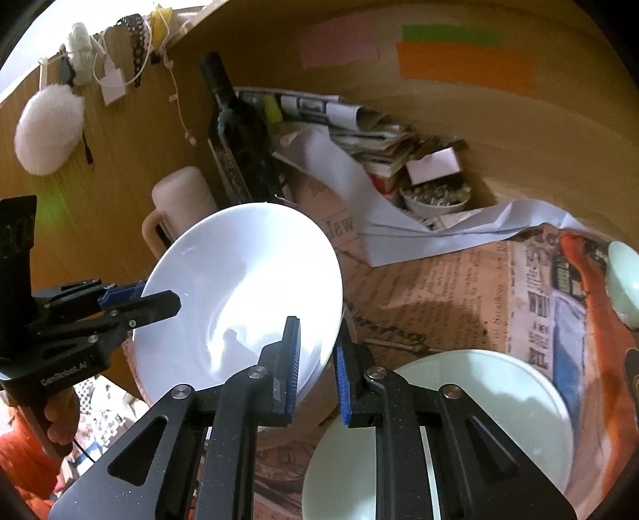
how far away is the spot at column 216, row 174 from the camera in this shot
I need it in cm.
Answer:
35.8 centimetres.
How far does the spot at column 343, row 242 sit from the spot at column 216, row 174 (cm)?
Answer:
Roughly 23.3 centimetres in a straight line.
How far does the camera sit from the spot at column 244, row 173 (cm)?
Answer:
About 26.1 centimetres from the camera.
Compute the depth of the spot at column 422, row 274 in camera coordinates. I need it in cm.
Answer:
About 25.3 centimetres.
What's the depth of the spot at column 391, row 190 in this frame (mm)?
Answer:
The camera is 317 millimetres from the spot at column 391, row 190.
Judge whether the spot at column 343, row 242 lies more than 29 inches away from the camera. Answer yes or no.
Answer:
no
